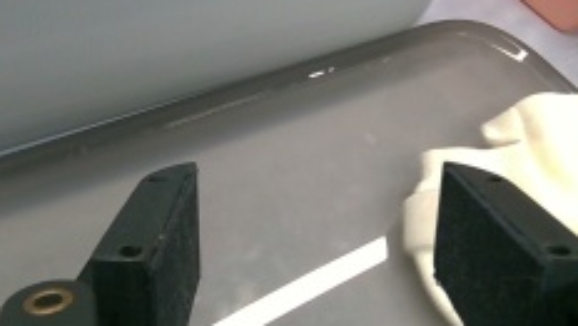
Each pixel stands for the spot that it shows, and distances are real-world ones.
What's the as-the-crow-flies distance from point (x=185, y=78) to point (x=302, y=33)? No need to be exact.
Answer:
Around 0.05 m.
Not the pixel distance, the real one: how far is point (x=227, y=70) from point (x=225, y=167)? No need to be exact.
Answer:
Around 0.04 m.
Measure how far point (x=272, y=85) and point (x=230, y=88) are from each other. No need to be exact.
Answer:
Around 0.02 m.
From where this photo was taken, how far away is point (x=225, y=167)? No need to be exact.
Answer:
Around 0.18 m.
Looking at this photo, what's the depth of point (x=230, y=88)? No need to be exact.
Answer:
Around 0.20 m.
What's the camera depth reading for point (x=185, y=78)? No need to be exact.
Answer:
Around 0.19 m.
